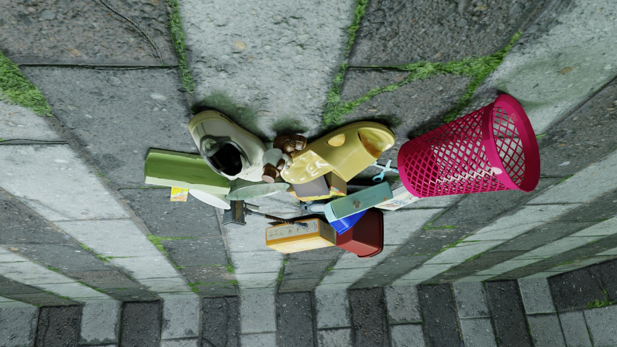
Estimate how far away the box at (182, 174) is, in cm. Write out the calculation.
Opposite edges: (144, 166), (226, 178)
Actual size across the view ≈ 18.4 cm
Apparent size = sqrt((226 - 144)^2 + (178 - 166)^2) = 83 px
Focal length ≈ 440 px
Distance = focal length * actual size / apparent size = 440 * 18.4 / 83 = 97.5 cm
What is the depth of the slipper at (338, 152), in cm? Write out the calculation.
Opposite edges: (289, 182), (391, 130)
Actual size across the view ≈ 23.9 cm
Apparent size = sqrt((391 - 289)^2 + (182 - 130)^2) = 114 px
Distance = focal length * actual size / apparent size = 440 * 23.9 / 114 = 92.2 cm
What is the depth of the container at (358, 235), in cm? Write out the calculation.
Opposite edges: (368, 209), (368, 257)
Actual size across the view ≈ 15.4 cm
Apparent size = 257 - 209 = 48 px
Distance = focal length * actual size / apparent size = 440 * 15.4 / 48 = 141.2 cm
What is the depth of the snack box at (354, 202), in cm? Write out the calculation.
Opposite edges: (325, 213), (391, 190)
Actual size across the view ≈ 18.6 cm
Apparent size = sqrt((391 - 325)^2 + (213 - 190)^2) = 70 px
Distance = focal length * actual size / apparent size = 440 * 18.6 / 70 = 116.9 cm
